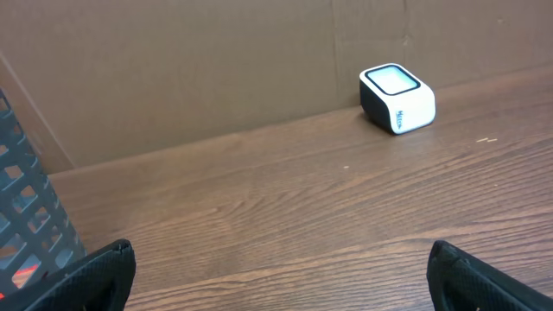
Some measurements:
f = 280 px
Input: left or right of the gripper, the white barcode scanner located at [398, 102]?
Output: Right
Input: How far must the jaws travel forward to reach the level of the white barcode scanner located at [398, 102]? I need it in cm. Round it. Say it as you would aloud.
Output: Thirty-eight centimetres
